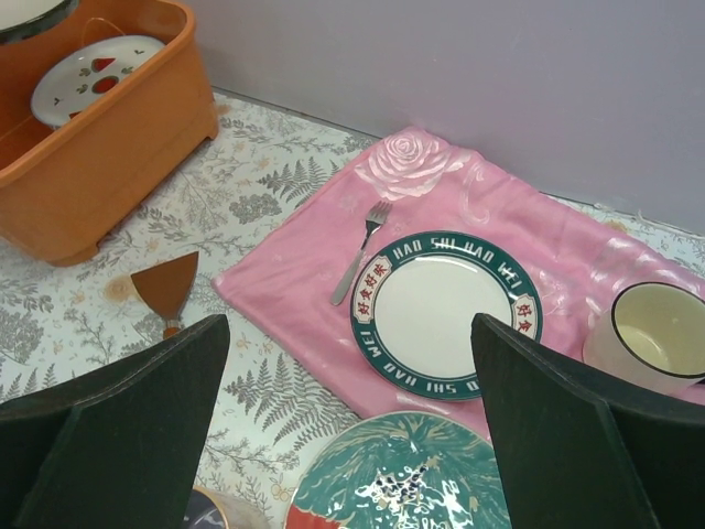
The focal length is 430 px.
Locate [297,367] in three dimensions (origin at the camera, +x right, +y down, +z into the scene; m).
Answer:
(-0.059, 0.105, 0.463)

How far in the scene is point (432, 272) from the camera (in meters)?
0.499

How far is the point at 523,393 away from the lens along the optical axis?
104 millimetres

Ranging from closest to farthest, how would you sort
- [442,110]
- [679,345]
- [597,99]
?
[679,345], [597,99], [442,110]

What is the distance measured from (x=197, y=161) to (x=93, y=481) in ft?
2.111

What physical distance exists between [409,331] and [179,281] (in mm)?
289

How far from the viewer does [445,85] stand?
0.542 metres

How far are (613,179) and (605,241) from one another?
0.099 metres

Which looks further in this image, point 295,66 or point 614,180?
point 295,66

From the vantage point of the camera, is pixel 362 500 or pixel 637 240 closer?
pixel 362 500

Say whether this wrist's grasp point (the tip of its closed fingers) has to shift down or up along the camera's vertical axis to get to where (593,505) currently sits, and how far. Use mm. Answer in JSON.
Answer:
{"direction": "down", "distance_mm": 22}

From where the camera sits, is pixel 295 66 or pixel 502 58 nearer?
pixel 502 58

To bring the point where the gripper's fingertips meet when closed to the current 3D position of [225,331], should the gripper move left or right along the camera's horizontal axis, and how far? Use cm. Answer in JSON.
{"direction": "left", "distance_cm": 4.2}

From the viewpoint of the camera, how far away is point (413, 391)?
41.4 centimetres

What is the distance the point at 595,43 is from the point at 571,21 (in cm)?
3.3

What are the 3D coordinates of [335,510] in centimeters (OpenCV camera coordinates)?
(-1.5, 21.1, 37.5)

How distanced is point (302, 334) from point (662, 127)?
43.9cm

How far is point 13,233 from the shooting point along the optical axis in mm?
489

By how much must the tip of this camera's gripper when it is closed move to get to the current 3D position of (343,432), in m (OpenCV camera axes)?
(-0.008, 0.131, 0.247)

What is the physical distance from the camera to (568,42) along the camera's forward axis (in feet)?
1.423

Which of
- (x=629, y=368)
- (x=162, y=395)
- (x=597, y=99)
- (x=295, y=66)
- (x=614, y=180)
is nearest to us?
(x=162, y=395)

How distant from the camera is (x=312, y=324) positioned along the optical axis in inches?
18.82

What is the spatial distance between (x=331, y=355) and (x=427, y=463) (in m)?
0.141

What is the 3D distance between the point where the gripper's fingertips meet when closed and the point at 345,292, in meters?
0.351

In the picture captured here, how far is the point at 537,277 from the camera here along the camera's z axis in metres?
0.478

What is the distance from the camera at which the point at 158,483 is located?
0.315 feet

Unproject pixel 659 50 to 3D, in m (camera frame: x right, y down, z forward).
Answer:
(0.287, -0.205, 0.400)
